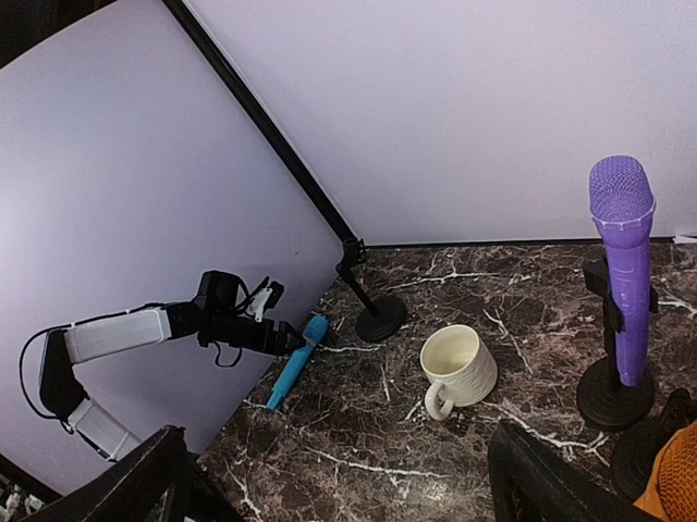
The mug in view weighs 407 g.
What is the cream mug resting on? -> A dark marbled tabletop
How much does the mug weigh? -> 407 g
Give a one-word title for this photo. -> Robotics
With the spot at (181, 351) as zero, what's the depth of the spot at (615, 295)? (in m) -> -0.531m
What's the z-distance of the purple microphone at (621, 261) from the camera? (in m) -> 0.210m
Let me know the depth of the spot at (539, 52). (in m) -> 0.433m
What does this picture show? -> A robot arm reaches toward a blue microphone on a dark marbled table that also holds a cream mug and a purple microphone on a stand.
